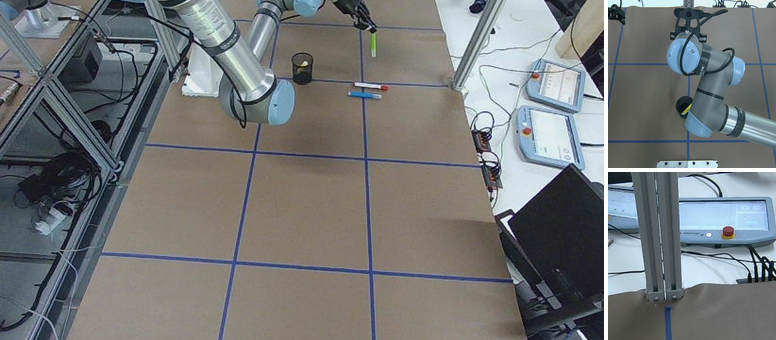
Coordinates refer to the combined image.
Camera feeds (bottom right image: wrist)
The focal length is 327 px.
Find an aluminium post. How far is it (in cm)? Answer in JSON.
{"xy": [659, 218], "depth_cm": 48.4}
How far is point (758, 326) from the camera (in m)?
0.545
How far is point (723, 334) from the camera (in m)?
0.539
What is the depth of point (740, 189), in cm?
109.3
